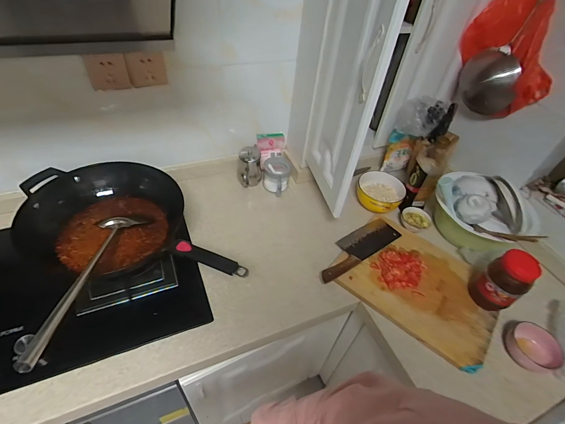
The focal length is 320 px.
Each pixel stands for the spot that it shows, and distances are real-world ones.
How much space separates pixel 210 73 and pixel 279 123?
288 mm

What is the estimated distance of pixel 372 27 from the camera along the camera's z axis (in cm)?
58.8

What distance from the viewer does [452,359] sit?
2.379 ft

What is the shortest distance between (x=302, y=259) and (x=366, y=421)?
2.013 ft

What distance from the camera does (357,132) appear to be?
701 mm

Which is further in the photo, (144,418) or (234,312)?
(144,418)

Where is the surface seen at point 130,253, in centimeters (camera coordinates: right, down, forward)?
(-35.1, 9.6, 73.4)

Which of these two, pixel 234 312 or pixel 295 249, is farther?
pixel 295 249

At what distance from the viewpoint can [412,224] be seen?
0.990 m

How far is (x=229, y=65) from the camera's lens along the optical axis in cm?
88.6

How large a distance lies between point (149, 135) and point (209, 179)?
0.231 m

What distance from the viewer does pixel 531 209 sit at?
0.982 m

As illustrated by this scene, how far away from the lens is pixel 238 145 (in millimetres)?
1075

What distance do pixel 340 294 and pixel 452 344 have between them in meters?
0.279

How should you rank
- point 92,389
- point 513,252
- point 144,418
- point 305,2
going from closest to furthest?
1. point 92,389
2. point 513,252
3. point 305,2
4. point 144,418

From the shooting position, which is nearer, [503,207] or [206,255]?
[206,255]

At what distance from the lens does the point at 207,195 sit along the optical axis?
40.36 inches

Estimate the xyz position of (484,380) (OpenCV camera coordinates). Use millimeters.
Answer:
(444, 371, 699)

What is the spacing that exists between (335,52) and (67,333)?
0.867 metres

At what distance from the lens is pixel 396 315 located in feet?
2.552

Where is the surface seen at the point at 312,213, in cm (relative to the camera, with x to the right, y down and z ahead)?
(9.6, 0.3, 101.4)

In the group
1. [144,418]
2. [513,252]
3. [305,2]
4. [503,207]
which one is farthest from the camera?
[144,418]

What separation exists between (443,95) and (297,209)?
604 millimetres
